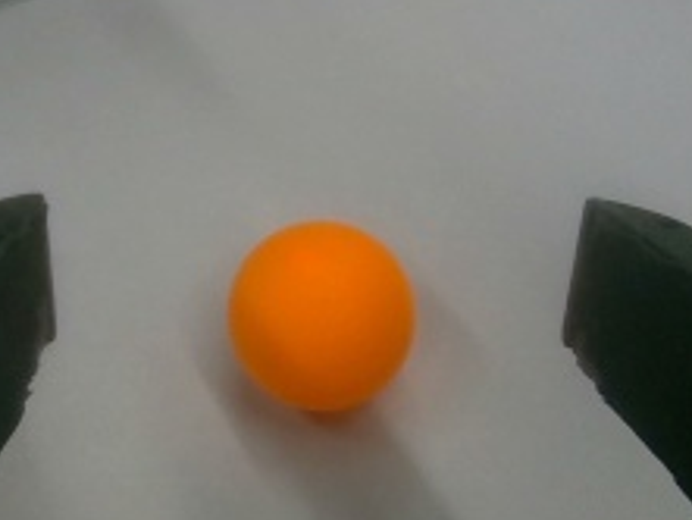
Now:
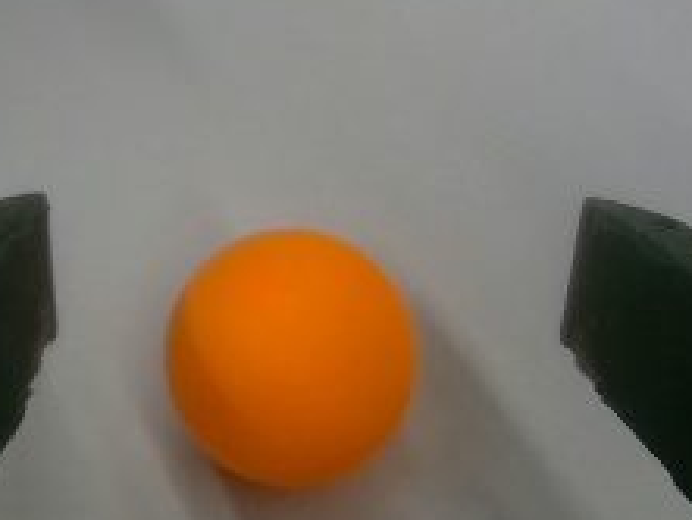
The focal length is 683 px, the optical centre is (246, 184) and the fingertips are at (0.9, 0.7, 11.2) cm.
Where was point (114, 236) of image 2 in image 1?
[170, 239]
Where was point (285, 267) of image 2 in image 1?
[318, 248]
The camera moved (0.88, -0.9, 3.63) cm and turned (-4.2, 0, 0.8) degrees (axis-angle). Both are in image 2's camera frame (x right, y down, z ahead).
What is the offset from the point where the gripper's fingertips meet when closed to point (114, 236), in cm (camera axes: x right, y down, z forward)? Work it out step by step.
Match in image 1: (170, 239)
Lens distortion: small
With the camera's turn undone = (170, 239) rotated by (4.2, 0, -0.8) degrees = (171, 190)
Disparity in x = 171 - 114 = 57 px
Pixels from centre = 171 - 246 = -75 px
Depth = (focal length * move right - pixels from centre * move ahead) / disparity = (683 * 0.88 - (-75) * 3.63) / 57 = (601.04 - (-272.25)) / 57 = 873.29 / 57 = 15.3 cm
Right of the camera = (x - centre x) * depth / focal length = (114 - 246) * 15.3 / 683 = -3.0 cm
Down from the camera = (y - centre y) * depth / focal length = (236 - 184) * 15.3 / 683 = 1.2 cm
Offset = (right, down, depth) - fingertips = (-3.0, 1.2, 15.3) - (0.9, 0.7, 11.2) = (-3.9, 0.5, 4.1) cm
Would closing now pinch that exact spot? no
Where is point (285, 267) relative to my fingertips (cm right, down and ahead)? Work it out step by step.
Match in image 1: (318, 248)
Lens distortion: small
With the camera's turn undone = (318, 248) rotated by (4.2, 0, -0.8) degrees = (318, 197)
Disparity in y = 197 - 267 = -70 px
Pixels from centre = 197 - 184 = 13 px
Depth = (focal length * move down - pixels from centre * move ahead) / disparity = (683 * (-0.9) - 13 * 3.63) / (-70) = (-614.7 - 47.19) / (-70) = -661.89 / (-70) = 9.5 cm
Right of the camera = (x - centre x) * depth / focal length = (285 - 246) * 9.5 / 683 = 0.5 cm
Down from the camera = (y - centre y) * depth / focal length = (267 - 184) * 9.5 / 683 = 1.2 cm
Offset = (right, down, depth) - fingertips = (0.5, 1.2, 9.5) - (0.9, 0.7, 11.2) = (-0.4, 0.5, -1.7) cm
Would closing now pinch that exact spot? yes
